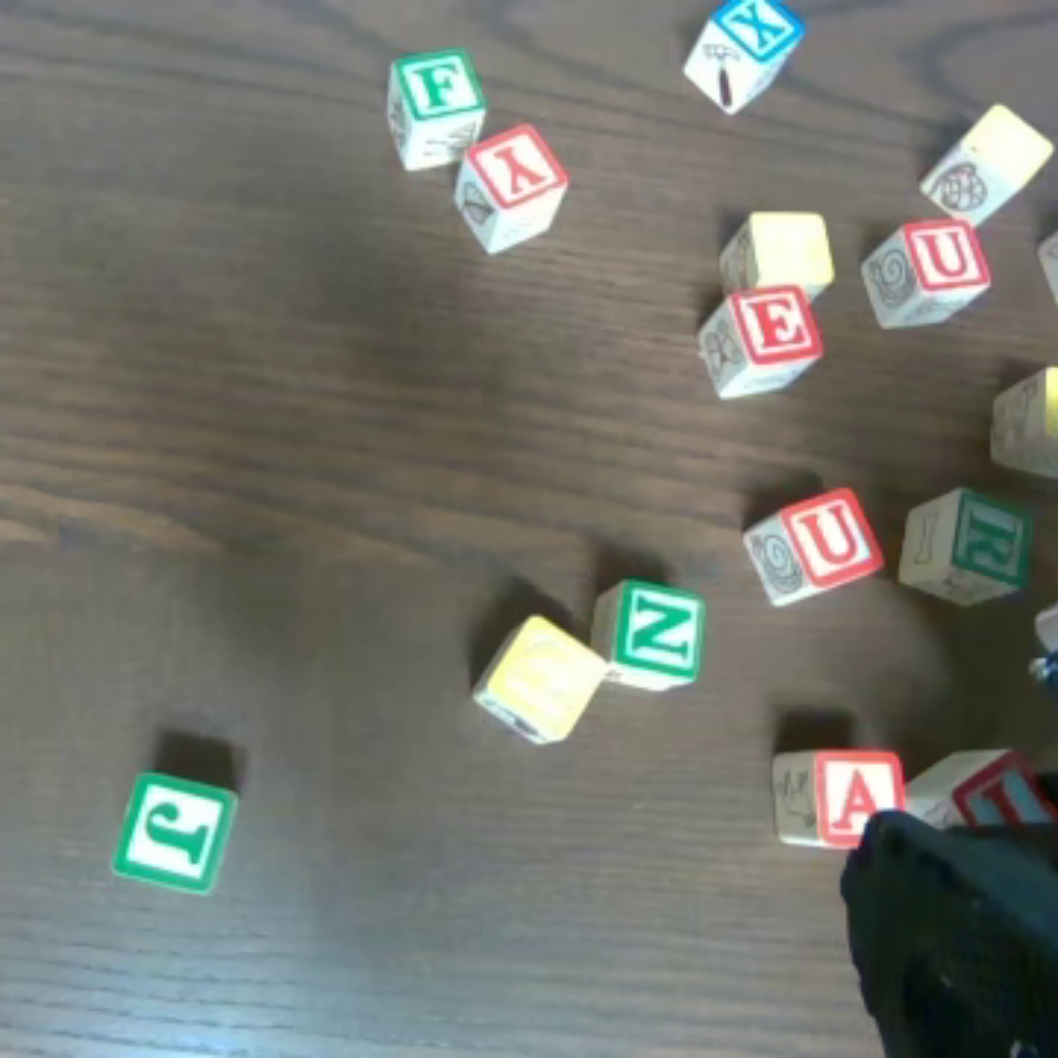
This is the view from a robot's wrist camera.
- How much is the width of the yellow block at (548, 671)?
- about 0.032m
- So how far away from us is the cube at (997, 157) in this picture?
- about 0.383m
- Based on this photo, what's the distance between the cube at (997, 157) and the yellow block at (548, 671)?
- about 0.287m
